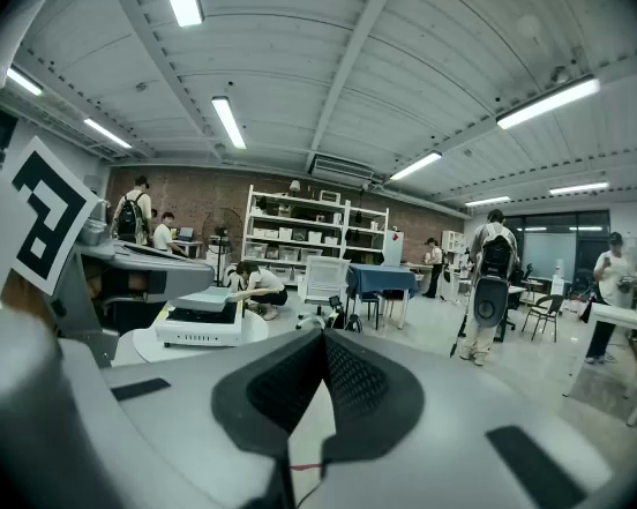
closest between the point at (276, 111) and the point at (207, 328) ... the point at (207, 328)
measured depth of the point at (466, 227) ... 4.4 meters
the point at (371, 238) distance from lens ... 4.1 meters
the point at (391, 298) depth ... 2.1 meters
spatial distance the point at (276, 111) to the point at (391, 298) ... 3.1 meters
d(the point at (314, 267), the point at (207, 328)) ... 1.4 meters
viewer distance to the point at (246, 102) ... 1.8 meters
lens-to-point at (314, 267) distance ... 1.8 meters
